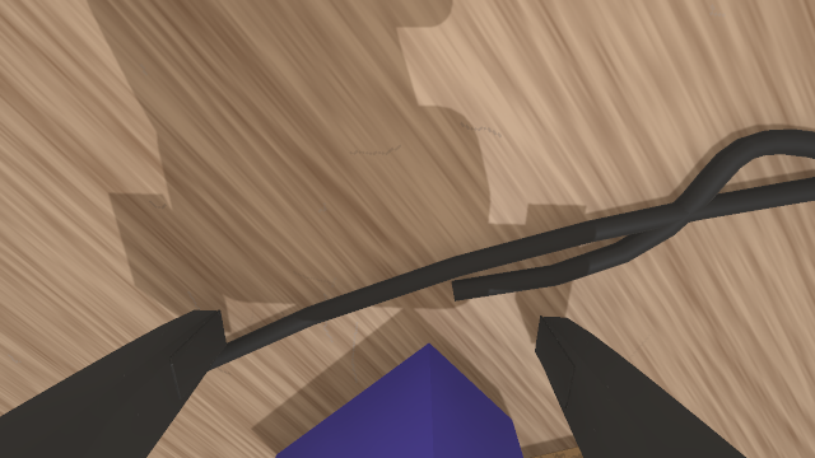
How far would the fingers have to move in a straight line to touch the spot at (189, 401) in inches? 3.3
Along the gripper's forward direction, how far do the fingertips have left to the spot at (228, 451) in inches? 0.3
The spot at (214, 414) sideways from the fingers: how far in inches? 2.6 left
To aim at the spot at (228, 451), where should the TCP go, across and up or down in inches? 2.5 left, 2.5 down
